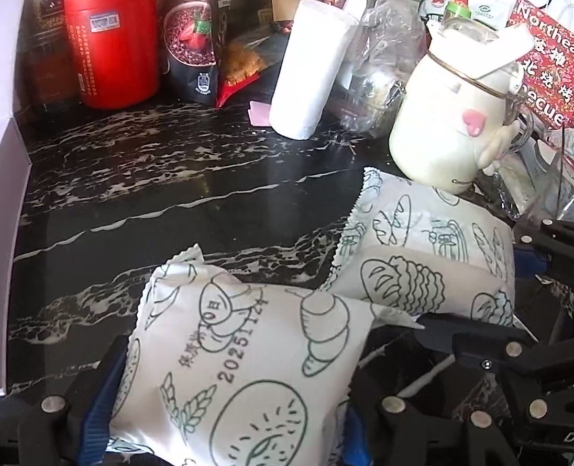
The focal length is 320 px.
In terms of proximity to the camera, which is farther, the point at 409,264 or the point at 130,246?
the point at 130,246

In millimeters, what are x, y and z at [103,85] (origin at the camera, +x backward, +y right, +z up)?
(-284, -191, 168)

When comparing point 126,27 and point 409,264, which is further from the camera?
point 126,27

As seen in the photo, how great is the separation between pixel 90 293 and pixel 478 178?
15.92 inches

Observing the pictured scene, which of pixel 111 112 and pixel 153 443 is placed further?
pixel 111 112

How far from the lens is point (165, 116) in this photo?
31.4cm

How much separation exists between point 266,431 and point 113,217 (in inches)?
7.78

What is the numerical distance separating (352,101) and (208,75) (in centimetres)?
15.7

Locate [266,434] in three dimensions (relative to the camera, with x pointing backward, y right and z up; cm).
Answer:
(-6.8, -0.3, -4.9)

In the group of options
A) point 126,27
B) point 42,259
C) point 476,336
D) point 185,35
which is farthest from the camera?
point 185,35

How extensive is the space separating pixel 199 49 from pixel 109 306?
10.76 inches

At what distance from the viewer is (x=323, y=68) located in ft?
0.84

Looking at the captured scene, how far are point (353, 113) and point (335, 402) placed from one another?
11.99 inches

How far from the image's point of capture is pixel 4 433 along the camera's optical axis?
4.4 centimetres

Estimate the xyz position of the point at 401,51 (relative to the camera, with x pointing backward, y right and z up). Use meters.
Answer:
(-0.258, 0.117, 0.171)

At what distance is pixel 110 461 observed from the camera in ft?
0.36

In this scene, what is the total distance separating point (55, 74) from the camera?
0.28m

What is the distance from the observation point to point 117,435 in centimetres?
6.9

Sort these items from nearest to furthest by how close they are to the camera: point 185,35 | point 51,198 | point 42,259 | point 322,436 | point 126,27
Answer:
point 322,436 < point 42,259 < point 51,198 < point 126,27 < point 185,35

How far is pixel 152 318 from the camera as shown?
0.289 ft

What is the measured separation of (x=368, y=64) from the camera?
27.3 centimetres

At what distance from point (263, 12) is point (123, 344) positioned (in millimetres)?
452

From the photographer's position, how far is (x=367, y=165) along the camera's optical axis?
0.31 meters
